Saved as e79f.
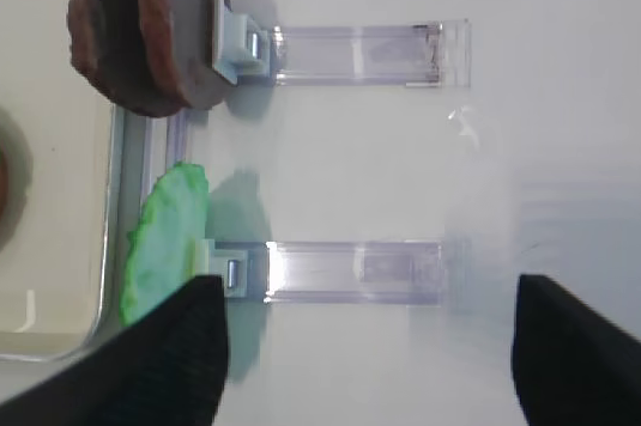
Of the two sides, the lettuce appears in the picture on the left.
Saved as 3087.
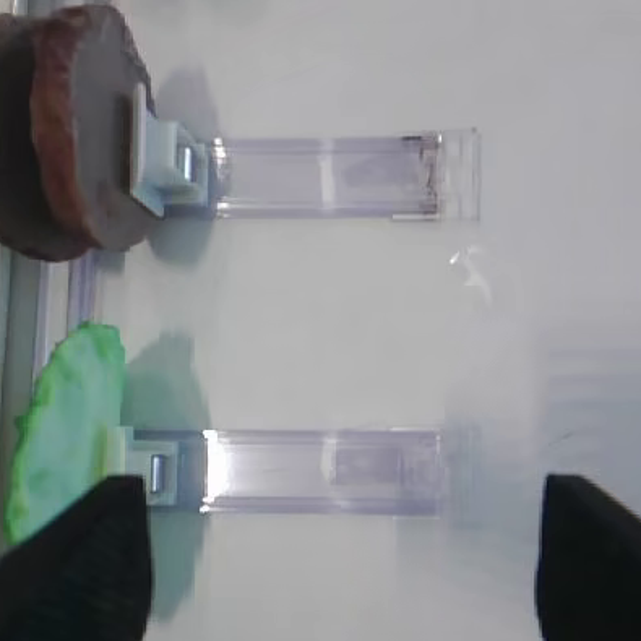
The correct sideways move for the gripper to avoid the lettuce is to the right.
